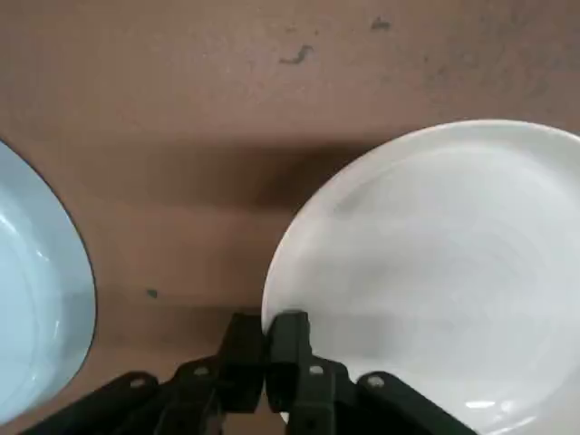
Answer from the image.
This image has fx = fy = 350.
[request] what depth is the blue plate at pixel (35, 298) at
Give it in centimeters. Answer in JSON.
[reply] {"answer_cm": 15.8}
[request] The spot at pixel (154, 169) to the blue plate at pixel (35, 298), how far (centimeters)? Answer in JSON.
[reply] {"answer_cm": 7.9}
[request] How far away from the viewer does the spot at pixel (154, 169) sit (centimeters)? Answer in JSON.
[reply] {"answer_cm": 16.2}
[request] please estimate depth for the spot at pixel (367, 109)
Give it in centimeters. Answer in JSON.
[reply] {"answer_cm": 15.2}
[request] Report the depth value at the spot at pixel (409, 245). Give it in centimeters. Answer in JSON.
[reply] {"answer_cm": 16.6}
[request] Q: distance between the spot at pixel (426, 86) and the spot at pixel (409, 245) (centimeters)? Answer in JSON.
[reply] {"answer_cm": 7.1}
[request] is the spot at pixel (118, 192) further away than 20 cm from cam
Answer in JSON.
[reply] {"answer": false}
